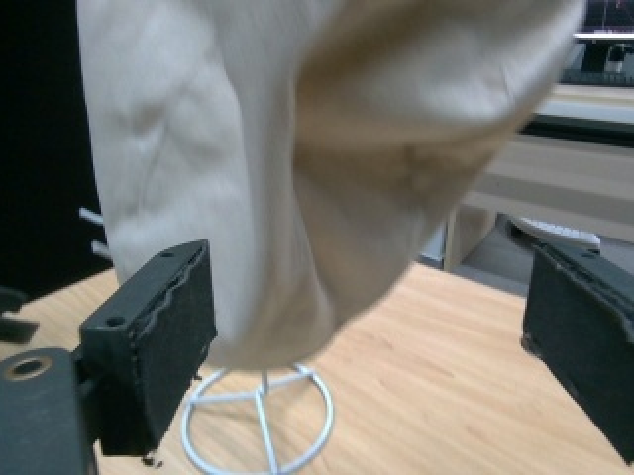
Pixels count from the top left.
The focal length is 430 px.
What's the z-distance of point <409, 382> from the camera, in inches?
Close to 16.7 in.

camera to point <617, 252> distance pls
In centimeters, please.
That's 176.5 cm.

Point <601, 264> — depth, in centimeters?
It's roughly 8.2 cm from the lens.

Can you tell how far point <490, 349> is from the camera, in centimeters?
46.9 cm or so.

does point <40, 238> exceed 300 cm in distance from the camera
No

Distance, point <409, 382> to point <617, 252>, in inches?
About 70.3 in.

